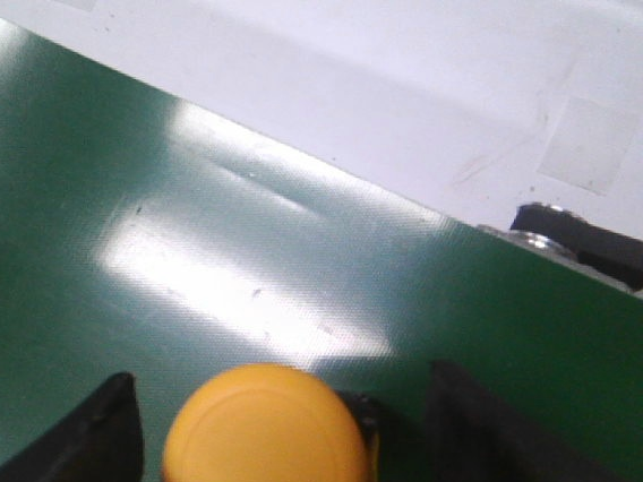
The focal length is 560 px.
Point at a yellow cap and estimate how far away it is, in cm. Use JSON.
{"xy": [266, 457], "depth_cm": 9.2}
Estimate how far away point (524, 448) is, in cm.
8.0
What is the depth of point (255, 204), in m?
0.19
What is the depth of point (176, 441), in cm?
9.7
